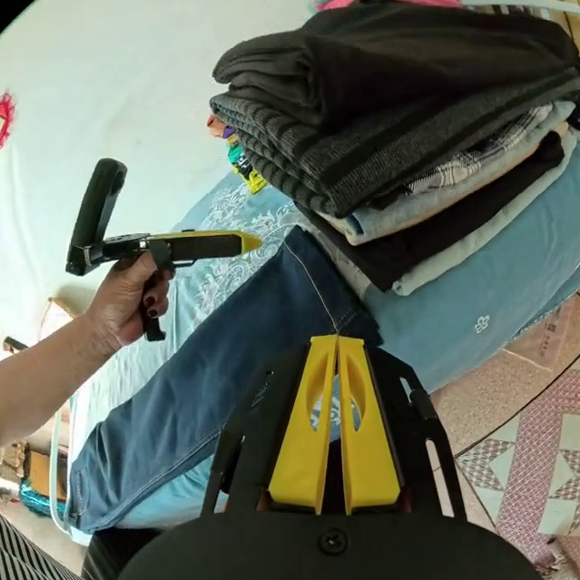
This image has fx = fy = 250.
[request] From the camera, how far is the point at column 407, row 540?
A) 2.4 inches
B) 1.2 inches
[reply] B
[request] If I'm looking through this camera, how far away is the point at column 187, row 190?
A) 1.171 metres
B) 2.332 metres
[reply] A
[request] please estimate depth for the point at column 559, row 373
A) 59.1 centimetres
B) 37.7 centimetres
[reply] A
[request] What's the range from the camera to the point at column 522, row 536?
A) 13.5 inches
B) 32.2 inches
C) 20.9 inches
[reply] A
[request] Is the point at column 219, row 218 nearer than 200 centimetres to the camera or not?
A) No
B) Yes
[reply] B
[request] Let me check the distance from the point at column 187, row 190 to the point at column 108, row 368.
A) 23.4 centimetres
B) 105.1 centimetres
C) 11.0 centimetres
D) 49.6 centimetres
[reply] B
